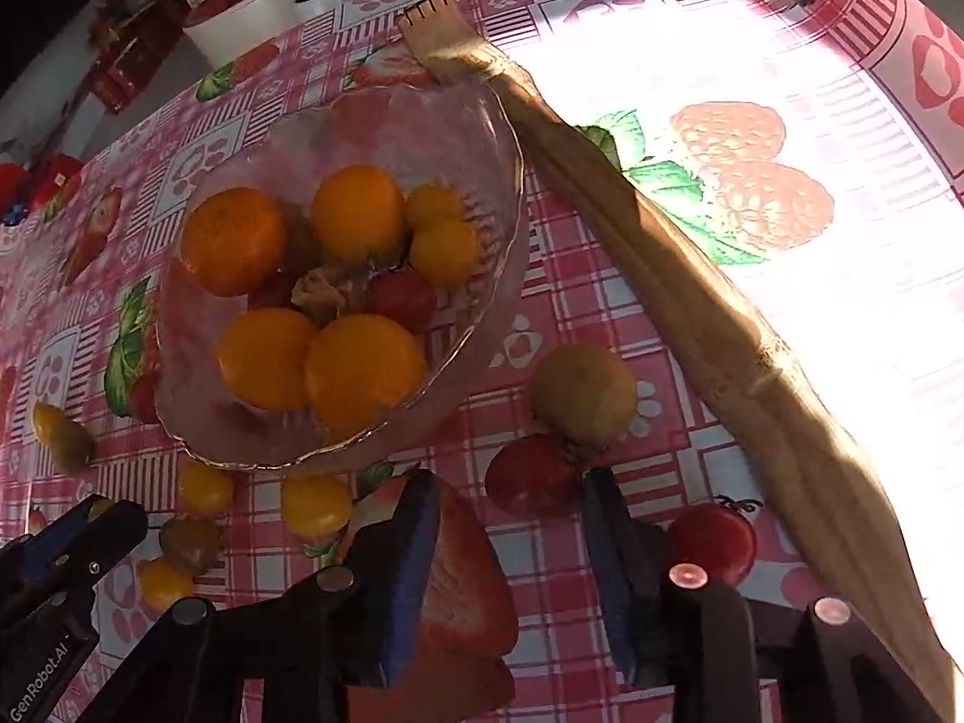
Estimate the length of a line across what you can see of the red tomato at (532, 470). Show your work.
Physical size: about 2.1 cm
Endpoints: (528, 516), (536, 434)
Size in pixels = sqrt((536 - 528)^2 + (516 - 434)^2) = 82 px
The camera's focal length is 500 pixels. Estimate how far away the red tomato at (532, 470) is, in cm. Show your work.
Distance from the camera = focal length * physical size / size in pixels = 500 * 2.1 / 82 = 12.8 cm
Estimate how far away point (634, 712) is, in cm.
10.0
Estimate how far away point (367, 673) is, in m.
0.06
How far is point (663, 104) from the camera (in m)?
0.17
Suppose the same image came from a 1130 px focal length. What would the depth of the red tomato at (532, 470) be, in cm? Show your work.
Distance from the camera = focal length * physical size / size in pixels = 1130 * 2.1 / 82 = 28.9 cm
